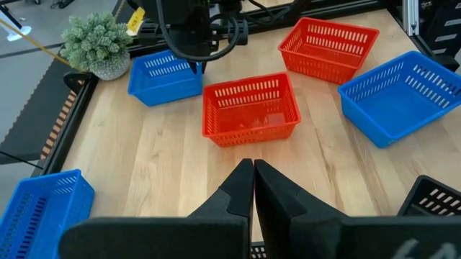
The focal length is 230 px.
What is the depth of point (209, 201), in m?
0.068
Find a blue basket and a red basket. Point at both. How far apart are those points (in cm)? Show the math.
Blue basket: at (404, 94), depth ≈ 39.7 cm
Red basket: at (250, 106), depth ≈ 44.5 cm
Gap in the image plane ≈ 26.2 cm
Depth gap = 44.5 - 39.7 = 4.8 cm
Straight-line distance = sqrt(gap in the image plane^2 + depth gap^2) = sqrt(26.2^2 + 4.8^2) = 26.6 cm
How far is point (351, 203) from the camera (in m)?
0.317
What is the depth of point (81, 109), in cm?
52.5
